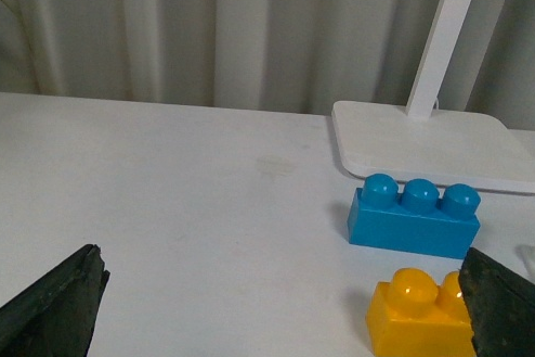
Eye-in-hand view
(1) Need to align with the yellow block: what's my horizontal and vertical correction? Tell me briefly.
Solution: Move 97 millimeters to the right and 132 millimeters down.
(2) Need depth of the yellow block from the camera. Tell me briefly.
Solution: Roughly 254 millimeters.
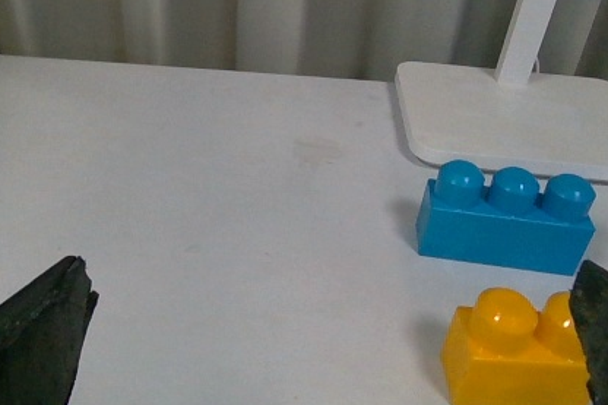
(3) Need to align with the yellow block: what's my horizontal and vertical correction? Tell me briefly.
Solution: Move 96 millimeters to the right and 131 millimeters down.
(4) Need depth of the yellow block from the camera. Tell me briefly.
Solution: Roughly 254 millimeters.
